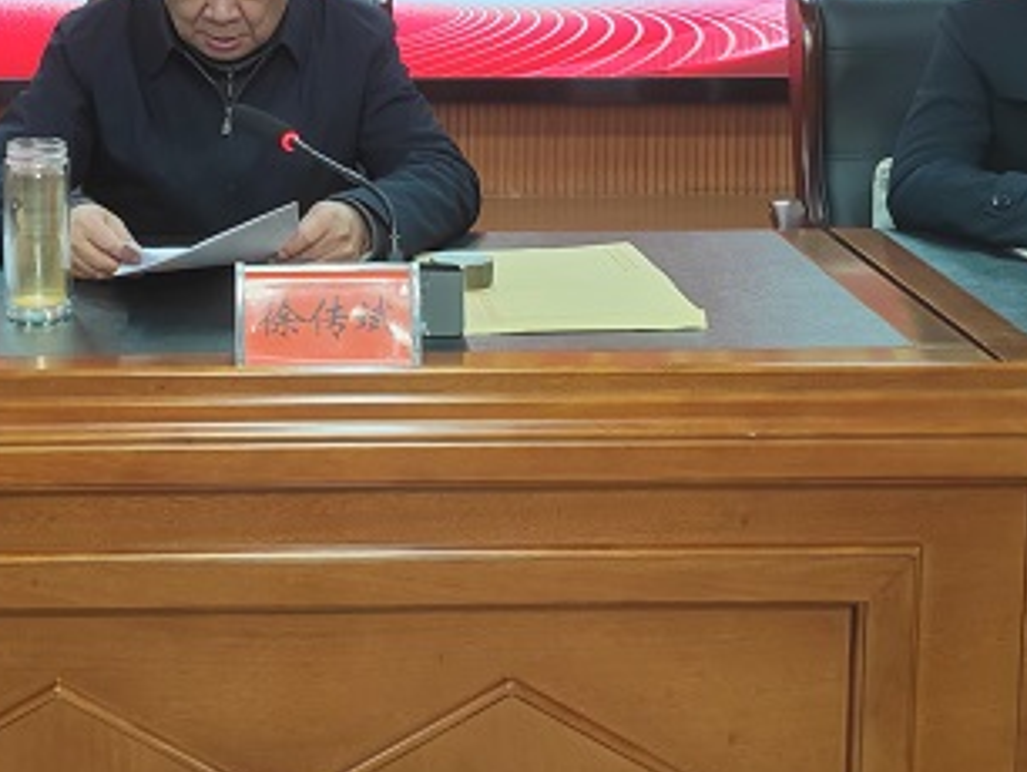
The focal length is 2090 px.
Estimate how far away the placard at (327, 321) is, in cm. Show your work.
Edges: (235, 316), (419, 316)
Physical span ≈ 17.3 cm
Span in pixels = 419 - 235 = 184 px
Distance from the camera = focal length · physical span / span in pixels = 2090 · 17.3 / 184 = 196.5 cm
